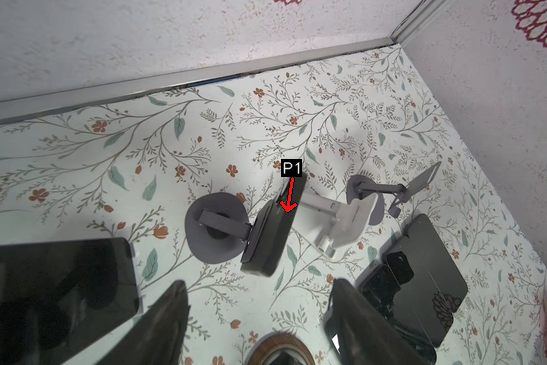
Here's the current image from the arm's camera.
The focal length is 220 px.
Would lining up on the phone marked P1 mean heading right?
yep
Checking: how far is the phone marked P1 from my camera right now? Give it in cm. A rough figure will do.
14 cm
